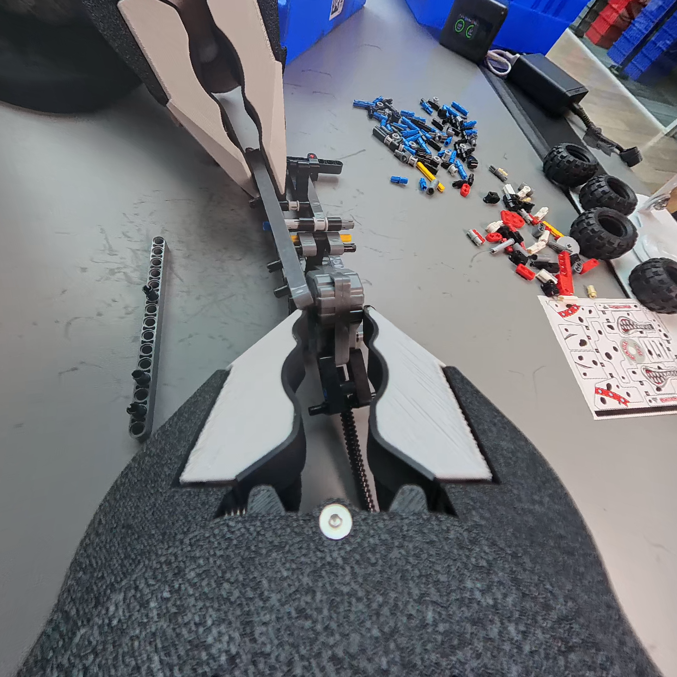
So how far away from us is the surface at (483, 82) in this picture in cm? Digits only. 41.3
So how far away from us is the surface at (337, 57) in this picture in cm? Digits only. 34.1
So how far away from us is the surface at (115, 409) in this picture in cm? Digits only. 14.0
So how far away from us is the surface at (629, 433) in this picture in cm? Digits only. 21.0
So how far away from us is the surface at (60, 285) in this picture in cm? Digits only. 15.8
